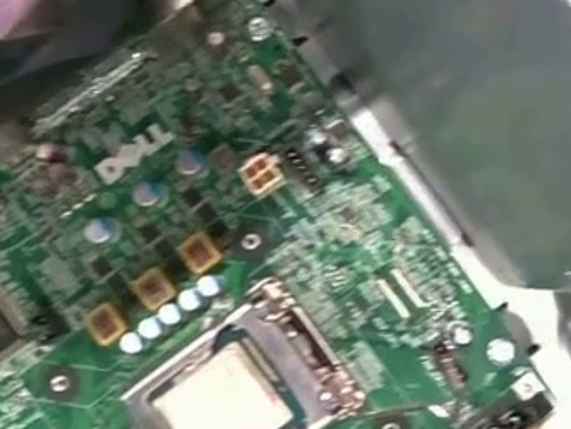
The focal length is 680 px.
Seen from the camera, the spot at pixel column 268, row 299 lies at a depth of 21 centimeters.
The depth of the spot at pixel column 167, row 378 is 21 centimeters.
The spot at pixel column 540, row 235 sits 15 centimeters from the camera.
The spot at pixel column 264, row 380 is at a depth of 21 centimeters.
